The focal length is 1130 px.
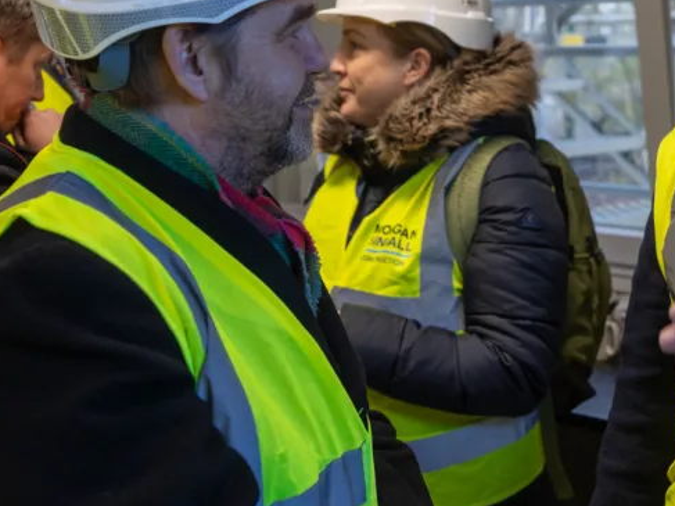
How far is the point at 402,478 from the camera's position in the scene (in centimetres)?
123

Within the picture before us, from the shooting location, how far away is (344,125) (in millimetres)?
2130

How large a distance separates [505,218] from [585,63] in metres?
1.45

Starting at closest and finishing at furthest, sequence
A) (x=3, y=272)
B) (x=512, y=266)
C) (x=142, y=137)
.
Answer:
1. (x=3, y=272)
2. (x=142, y=137)
3. (x=512, y=266)

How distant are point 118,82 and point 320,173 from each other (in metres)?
1.33

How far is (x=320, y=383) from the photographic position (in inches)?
39.4

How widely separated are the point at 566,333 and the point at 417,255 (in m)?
0.44

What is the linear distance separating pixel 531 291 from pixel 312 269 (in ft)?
2.68

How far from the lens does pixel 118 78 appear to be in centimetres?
107

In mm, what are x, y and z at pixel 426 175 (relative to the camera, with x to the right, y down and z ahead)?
(157, -137, 2003)

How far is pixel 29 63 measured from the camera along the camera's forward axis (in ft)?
6.93

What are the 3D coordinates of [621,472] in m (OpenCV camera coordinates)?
(0.38, 0.29, 1.48)

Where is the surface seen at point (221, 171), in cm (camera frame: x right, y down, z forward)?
(-11, -8, 110)

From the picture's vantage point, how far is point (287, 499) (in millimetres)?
944

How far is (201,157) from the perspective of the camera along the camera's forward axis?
3.50 feet

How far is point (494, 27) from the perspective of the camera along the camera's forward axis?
2196 millimetres

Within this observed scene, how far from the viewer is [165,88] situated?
3.54 feet

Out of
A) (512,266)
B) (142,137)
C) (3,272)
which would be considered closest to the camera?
(3,272)

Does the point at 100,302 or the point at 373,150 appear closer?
the point at 100,302

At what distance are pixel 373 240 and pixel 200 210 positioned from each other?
3.40ft

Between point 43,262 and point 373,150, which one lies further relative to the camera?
point 373,150

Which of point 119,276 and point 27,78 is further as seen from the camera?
point 27,78

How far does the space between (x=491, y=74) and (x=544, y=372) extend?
56 centimetres
